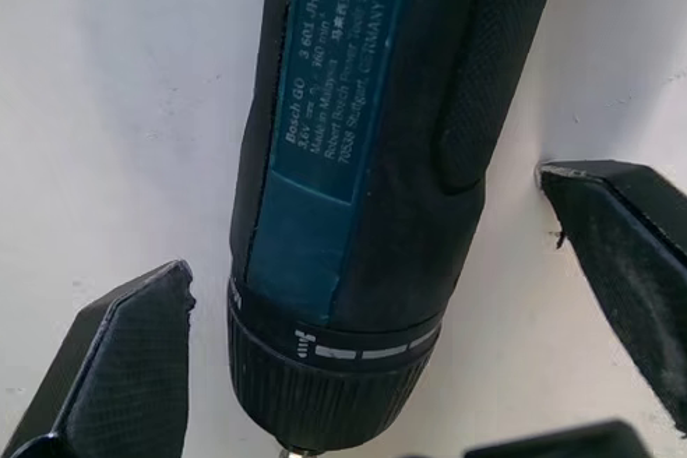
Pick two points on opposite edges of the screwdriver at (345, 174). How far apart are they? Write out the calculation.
Physical span ~ 3.8 cm
Endpoints: (241, 160), (483, 193)
Span in the image = sqrt((483 - 241)**2 + (193 - 160)**2) = 244 px
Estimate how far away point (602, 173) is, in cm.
8.5
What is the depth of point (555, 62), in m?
0.10
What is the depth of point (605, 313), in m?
0.09
